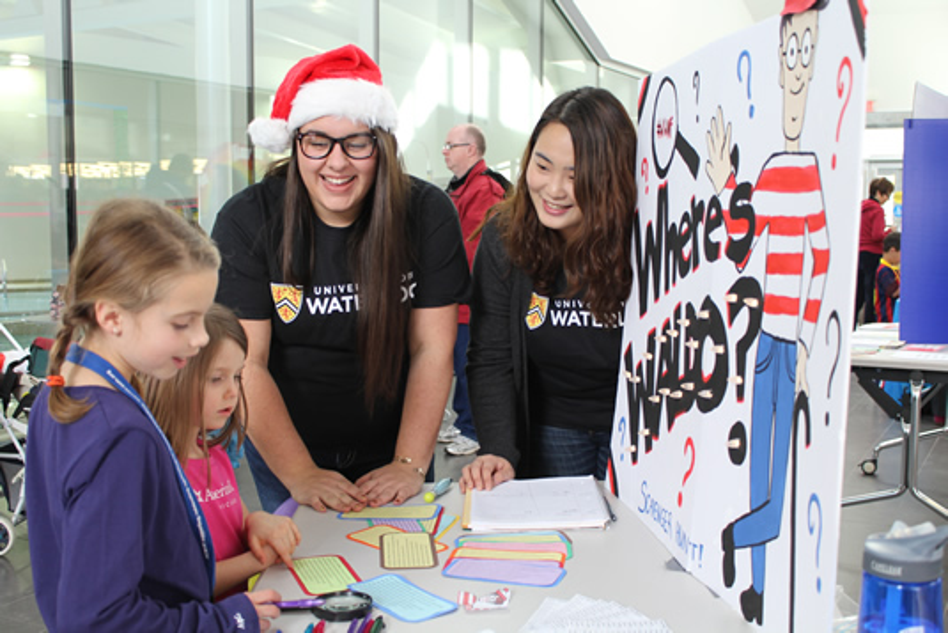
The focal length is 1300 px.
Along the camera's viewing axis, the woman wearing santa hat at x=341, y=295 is 252.0 centimeters out.
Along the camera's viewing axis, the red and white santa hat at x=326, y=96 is 249.3 centimeters out.
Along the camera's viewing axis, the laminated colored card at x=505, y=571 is 213.2 centimeters out.
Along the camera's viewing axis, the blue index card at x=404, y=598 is 204.6 centimeters out.
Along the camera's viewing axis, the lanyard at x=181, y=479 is 188.5 centimeters out.
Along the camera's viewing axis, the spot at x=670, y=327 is 223.0 centimeters out.
